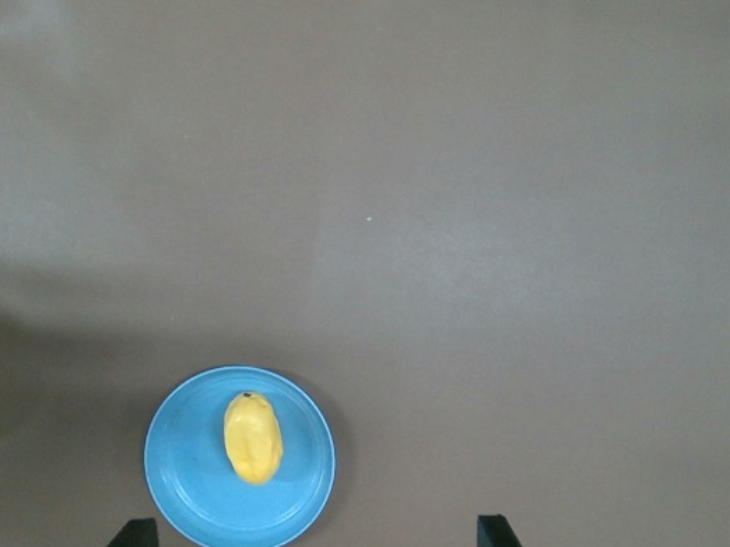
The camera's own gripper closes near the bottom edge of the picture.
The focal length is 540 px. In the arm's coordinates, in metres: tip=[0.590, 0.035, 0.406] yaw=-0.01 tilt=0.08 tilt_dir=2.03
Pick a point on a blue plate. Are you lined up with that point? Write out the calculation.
Blue plate: at (228, 515)
Where the gripper would land: (355, 369)
Error right in the picture: about -0.135 m
Error up in the picture: about -0.153 m
Picture right, in the arm's axes = (cos(yaw), sin(yaw)) = (cos(-0.01), sin(-0.01)) = (1.000, -0.010)
Picture up, in the arm's axes = (-sin(yaw), cos(yaw)) = (0.010, 1.000)
Move = error right * picture right + error up * picture up = -0.135 * (1.000, -0.010) + (-0.153) * (0.010, 1.000) = (-0.137, -0.152) m
Target = tip + move = (0.590, 0.035) + (-0.137, -0.152) = (0.453, -0.117) m
Length of the move = sqrt((-0.137)^2 + (-0.152)^2) = 0.205 m
Lined up (within 0.02 m)? 0.205 >= 0.02, so no
